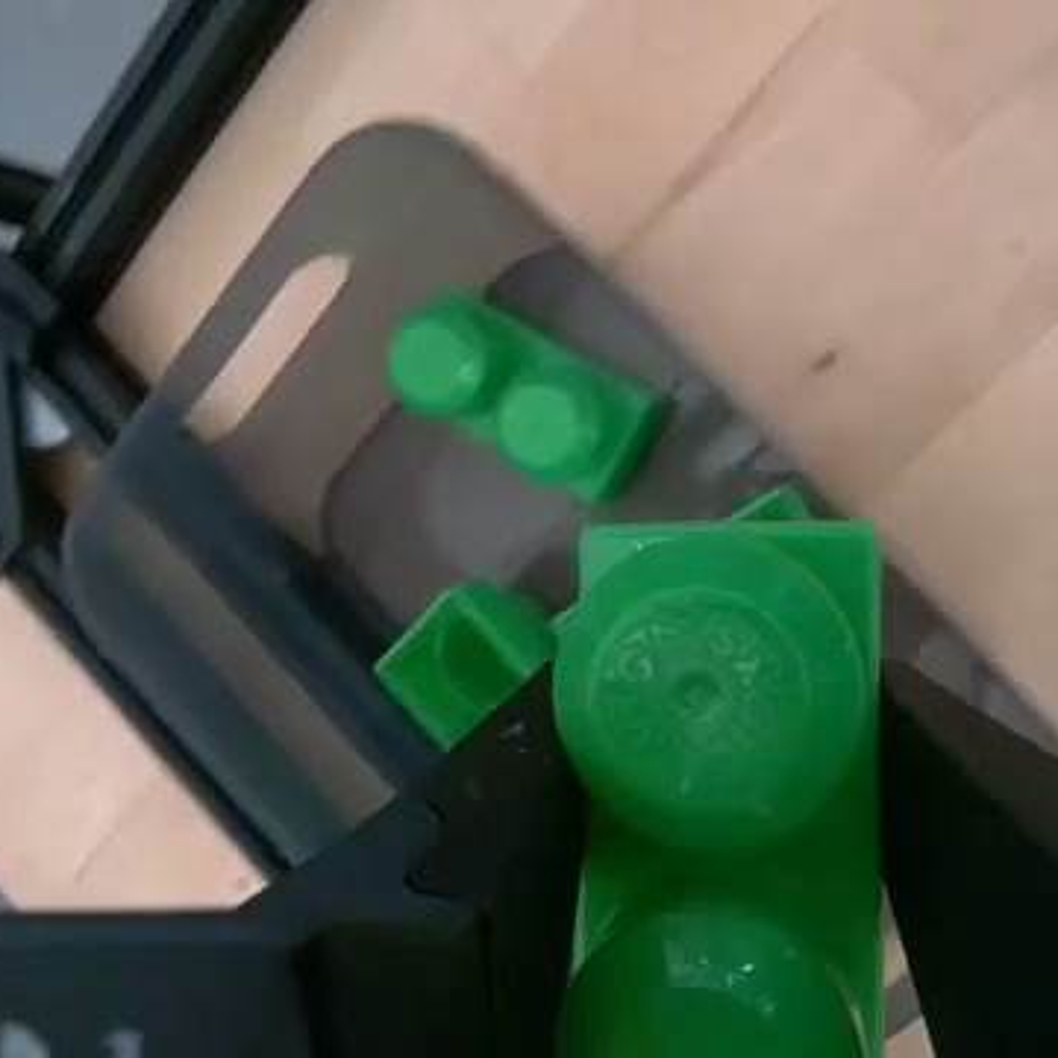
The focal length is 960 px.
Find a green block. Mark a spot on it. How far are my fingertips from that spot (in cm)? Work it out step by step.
Where the fingertips would meet: at (734, 705), depth ≈ 11.0 cm
Green block: at (483, 371), depth ≈ 22.1 cm
Forward = object depth - fingertip depth = 22.1 - 11.0 = 11.1 cm
Right of the fingertips ≈ -4.8 cm
Down from the fingertips ≈ -5.8 cm
Distance = sqrt(forward^2 + right^2 + down^2) = sqrt(11.1^2 + (-4.8)^2 + (-5.8)^2) = 13.4 cm
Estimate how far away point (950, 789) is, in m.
0.079
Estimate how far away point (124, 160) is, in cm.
26.3
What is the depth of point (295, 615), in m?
0.253
